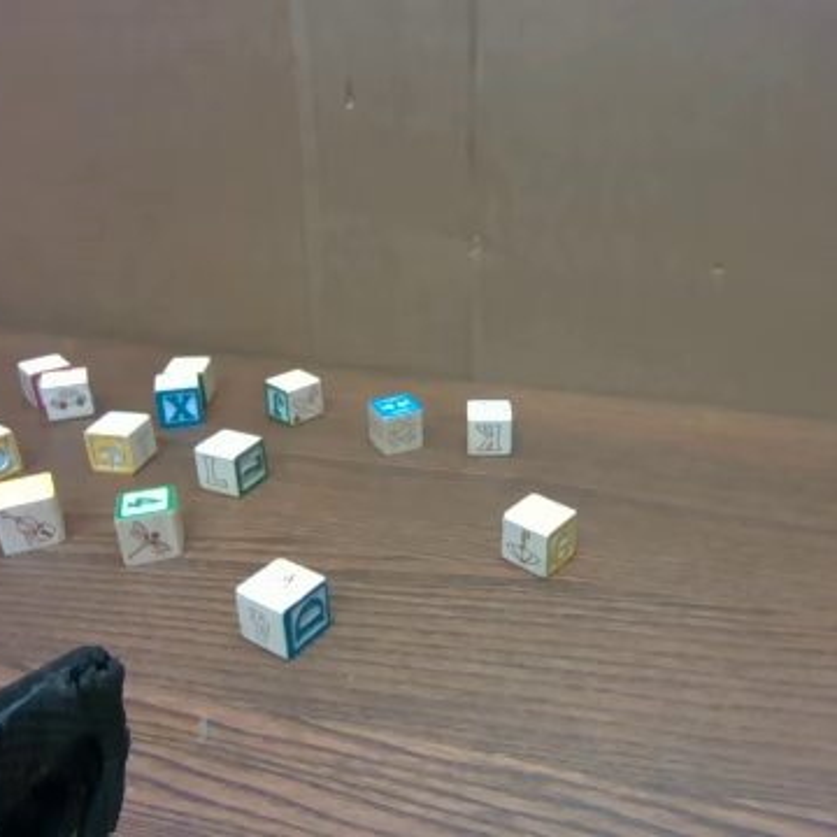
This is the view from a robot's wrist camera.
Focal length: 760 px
> How wide does the hand have to open to take the block at pixel (282, 601) in millimeters? Leave out the unit.
45
